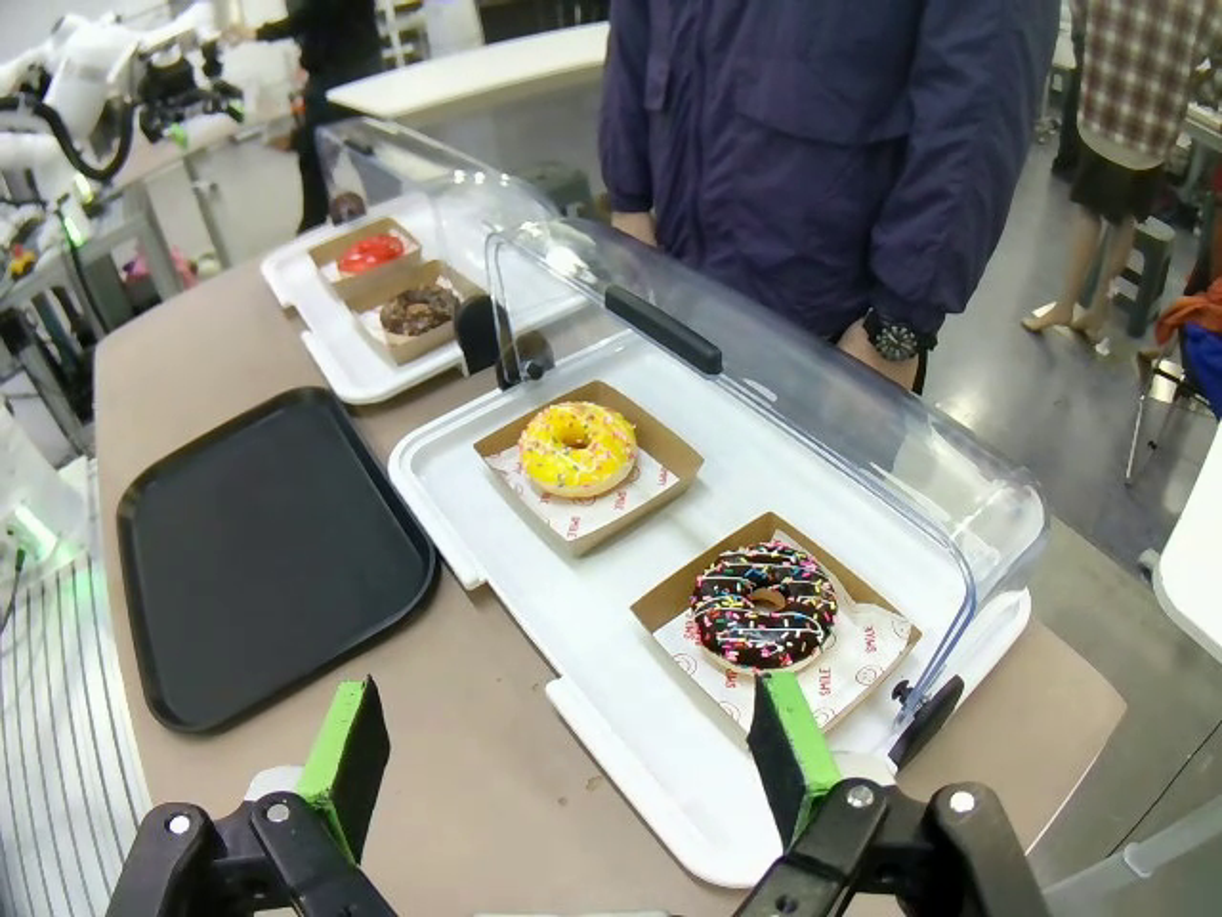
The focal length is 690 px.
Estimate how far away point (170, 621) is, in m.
0.48
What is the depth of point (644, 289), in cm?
40.5
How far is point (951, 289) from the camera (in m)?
0.54
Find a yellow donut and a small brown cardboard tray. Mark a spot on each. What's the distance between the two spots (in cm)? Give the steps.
Yellow donut: at (575, 447), depth ~ 53.2 cm
Small brown cardboard tray: at (669, 463), depth ~ 53.2 cm
Gap in the image plane ~ 7.3 cm
Depth gap = 53.2 - 53.2 = 0.0 cm
Distance = sqrt(gap in the image plane**2 + depth gap**2) = sqrt(7.3**2 + 0.0**2) = 7.3 cm
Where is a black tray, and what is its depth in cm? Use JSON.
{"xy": [273, 553], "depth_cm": 51.9}
